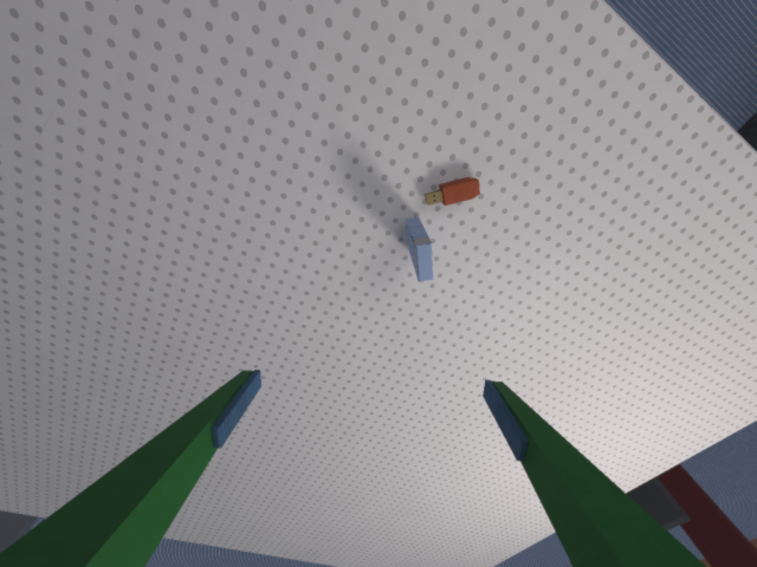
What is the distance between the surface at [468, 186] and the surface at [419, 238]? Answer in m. 0.057
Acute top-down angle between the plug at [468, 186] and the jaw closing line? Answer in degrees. 16
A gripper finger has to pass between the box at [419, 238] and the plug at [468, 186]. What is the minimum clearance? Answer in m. 0.012
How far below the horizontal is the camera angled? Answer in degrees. 60
